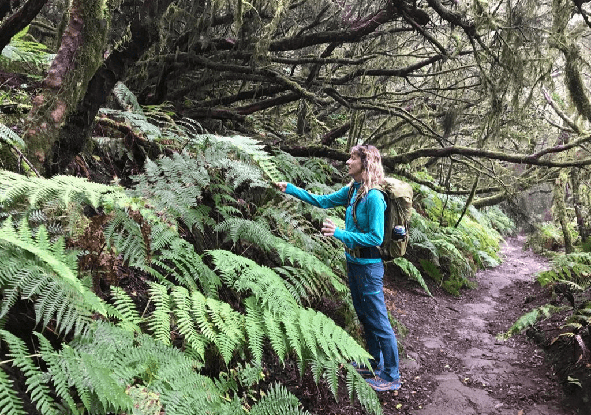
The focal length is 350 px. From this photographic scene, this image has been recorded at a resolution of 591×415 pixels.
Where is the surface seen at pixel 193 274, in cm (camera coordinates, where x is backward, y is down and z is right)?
(-254, 48, -73)

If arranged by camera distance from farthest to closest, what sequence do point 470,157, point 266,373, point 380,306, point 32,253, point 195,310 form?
point 470,157 → point 380,306 → point 266,373 → point 195,310 → point 32,253

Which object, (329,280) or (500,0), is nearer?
(329,280)

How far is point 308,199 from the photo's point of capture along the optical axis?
3.80 metres

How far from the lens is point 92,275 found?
200 centimetres

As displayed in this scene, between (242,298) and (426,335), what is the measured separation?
10.2 feet

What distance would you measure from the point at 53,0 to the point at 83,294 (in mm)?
6011

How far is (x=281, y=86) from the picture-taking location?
5.79 m

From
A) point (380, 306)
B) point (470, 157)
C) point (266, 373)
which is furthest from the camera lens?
point (470, 157)

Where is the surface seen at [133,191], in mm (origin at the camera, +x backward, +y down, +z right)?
(-2857, -128, -1311)

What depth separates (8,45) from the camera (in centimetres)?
410

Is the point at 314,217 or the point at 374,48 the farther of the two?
the point at 374,48

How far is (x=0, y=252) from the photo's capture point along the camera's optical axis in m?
1.56

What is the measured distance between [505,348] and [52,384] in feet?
16.5

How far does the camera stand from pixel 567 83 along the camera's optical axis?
18.0 ft

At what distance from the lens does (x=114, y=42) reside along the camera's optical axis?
366 centimetres

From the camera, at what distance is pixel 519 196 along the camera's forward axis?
8.12 meters

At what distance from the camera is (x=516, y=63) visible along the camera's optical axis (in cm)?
439

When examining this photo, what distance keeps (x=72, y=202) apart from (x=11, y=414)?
4.06 ft

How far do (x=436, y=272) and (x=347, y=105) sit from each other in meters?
4.06

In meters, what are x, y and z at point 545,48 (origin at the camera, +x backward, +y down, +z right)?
(-4.83, -2.17, 3.41)

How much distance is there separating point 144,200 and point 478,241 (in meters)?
9.75

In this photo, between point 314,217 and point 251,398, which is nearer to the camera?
point 251,398
